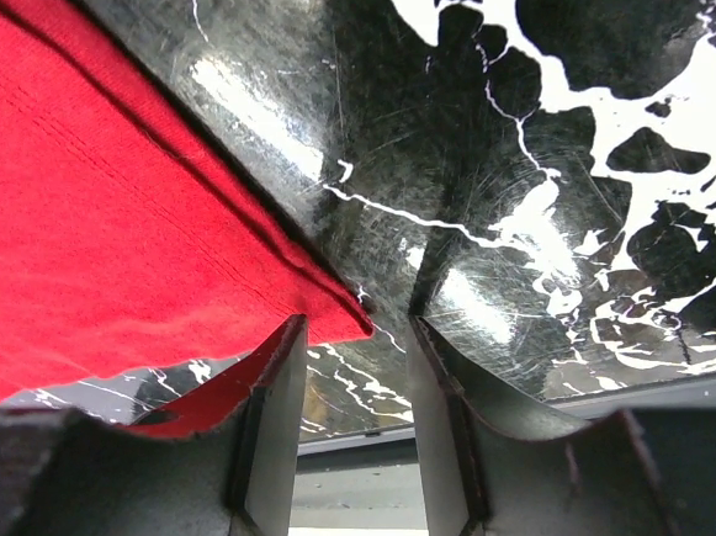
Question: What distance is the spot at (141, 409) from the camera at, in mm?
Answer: Maybe 277 millimetres.

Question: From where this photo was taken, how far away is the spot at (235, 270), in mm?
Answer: Maybe 144 millimetres.

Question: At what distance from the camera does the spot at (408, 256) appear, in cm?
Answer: Approximately 12.9 centimetres.

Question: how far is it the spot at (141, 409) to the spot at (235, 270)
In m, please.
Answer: Roughly 0.179 metres in a straight line.

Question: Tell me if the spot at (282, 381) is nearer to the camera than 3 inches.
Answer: No

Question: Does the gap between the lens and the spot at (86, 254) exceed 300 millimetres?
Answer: No

